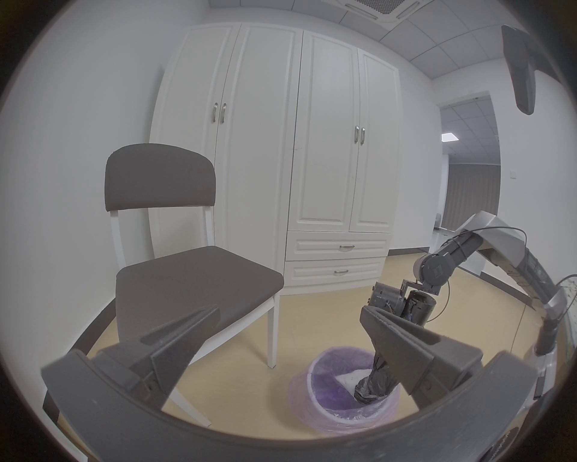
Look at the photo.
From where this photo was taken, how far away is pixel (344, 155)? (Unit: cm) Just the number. 82.1
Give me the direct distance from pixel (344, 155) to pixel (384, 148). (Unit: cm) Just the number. 32.8
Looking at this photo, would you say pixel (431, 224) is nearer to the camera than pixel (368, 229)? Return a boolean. False
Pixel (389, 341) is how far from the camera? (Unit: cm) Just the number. 6.1
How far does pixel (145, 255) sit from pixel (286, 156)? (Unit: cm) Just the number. 116.5
